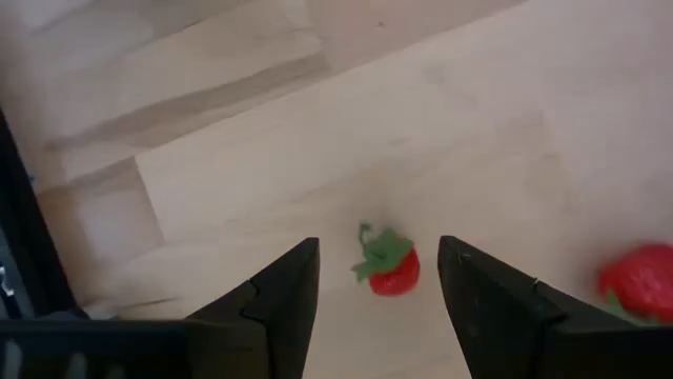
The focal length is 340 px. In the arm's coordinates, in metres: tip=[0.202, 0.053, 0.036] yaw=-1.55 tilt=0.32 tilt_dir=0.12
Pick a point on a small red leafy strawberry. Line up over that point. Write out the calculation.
Small red leafy strawberry: pixel (391, 267)
Going straight down, the gripper lands at: (365, 232)
Error right in the picture ≈ 0.011 m
Error up in the picture ≈ -0.014 m
Picture right, in the arm's axes = (cos(yaw), sin(yaw)) = (cos(-1.55), sin(-1.55)) = (0.021, -1.000)
Picture up, in the arm's axes = (-sin(yaw), cos(yaw)) = (1.000, 0.021)
Move = error right * picture right + error up * picture up = 0.011 * (0.021, -1.000) + (-0.014) * (1.000, 0.021) = (-0.014, -0.011) m
Target = tip + move = (0.202, 0.053) + (-0.014, -0.011) = (0.188, 0.042) m
Length of the move = sqrt((-0.014)^2 + (-0.011)^2) = 0.018 m
Lined up before the move (within 0.02 m)? 0.018 < 0.02, so yes
